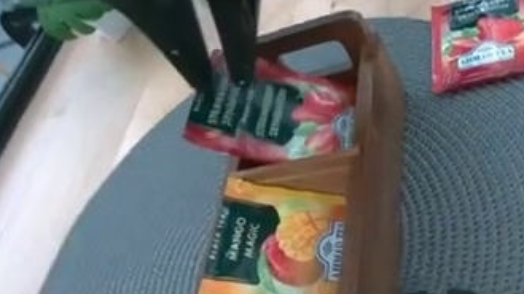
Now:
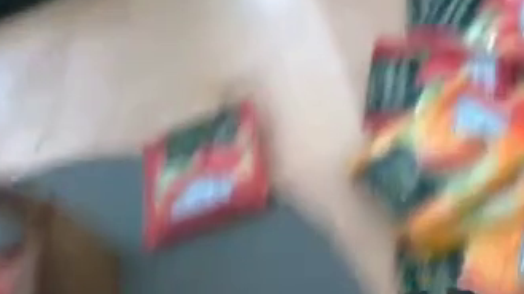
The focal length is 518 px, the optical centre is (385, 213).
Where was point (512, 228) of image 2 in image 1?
out of view
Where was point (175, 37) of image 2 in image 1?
out of view
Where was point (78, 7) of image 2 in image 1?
out of view
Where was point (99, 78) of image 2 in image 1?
out of view
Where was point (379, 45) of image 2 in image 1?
out of view
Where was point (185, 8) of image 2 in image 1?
out of view
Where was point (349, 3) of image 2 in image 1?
out of view
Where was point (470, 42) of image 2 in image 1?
out of view
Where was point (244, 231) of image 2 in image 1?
[520, 88]
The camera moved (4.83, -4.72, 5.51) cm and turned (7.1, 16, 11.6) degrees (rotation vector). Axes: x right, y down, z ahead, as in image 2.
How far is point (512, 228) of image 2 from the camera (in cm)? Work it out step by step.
In image 1: out of view, so can't triangulate
Depth by eye ~ 20.8 cm
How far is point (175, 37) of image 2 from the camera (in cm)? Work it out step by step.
In image 1: out of view, so can't triangulate
Depth by eye ~ 36.5 cm
